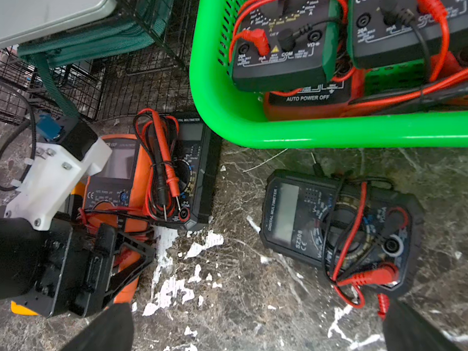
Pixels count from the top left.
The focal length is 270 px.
If the goal is to get the black multimeter at pixel (336, 233) nearer the photo's vertical midline, should I tap its left or right side?
[A] left [B] right

B

Pushing it away from the image centre, which direction does the green basket at pixel (415, 132) go: right or left?
[A] right [B] left

A

Which direction in the camera image, right or left, would you advise sending the gripper so it ends up nearer the black multimeter at pixel (336, 233)?
[A] left [B] right

B

